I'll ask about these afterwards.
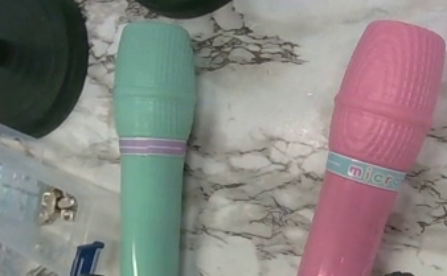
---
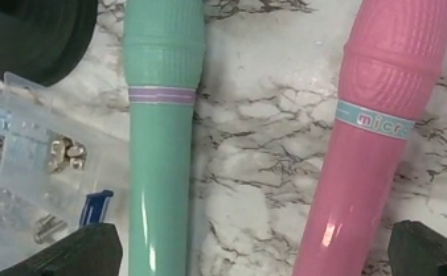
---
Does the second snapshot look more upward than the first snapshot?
No.
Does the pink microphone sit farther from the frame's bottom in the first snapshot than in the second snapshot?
No.
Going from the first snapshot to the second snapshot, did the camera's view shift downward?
Yes.
